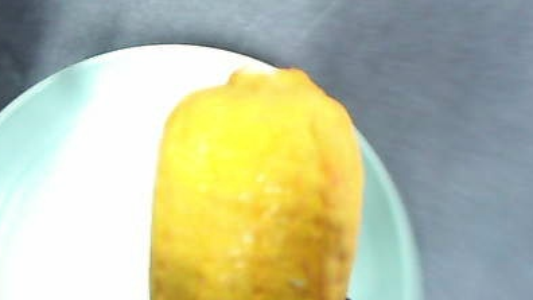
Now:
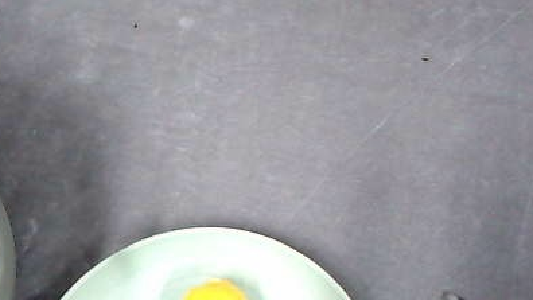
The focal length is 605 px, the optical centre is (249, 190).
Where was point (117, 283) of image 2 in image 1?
[64, 111]
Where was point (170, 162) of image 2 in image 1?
out of view
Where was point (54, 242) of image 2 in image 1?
out of view
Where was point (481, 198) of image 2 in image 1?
out of view
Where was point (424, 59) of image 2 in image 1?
out of view
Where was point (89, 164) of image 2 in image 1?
out of view
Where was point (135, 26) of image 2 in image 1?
out of view
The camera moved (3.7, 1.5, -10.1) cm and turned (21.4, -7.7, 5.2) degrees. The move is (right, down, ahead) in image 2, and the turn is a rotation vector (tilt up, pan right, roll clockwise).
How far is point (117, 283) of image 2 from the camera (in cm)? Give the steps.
Same point in image 1: (64, 111)
Lens distortion: small
Corrected for the turn = (64, 111) rotated by (-21.4, 7.7, -5.2) degrees = (151, 353)
Parallax in y = 353 - 283 = 70 px
Pixels from centre = 353 - 190 = 163 px
Depth = (focal length × move down - pixels from centre × move ahead) / parallax = (605 × 1.5 - 163 × (-10.1)) / 70 = (907.5 - (-1646.3)) / 70 = 2553.8 / 70 = 36.5 cm
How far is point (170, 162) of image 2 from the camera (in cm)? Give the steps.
Same point in image 1: out of view, so can't triangulate
Estimated depth ≈ 42.2 cm
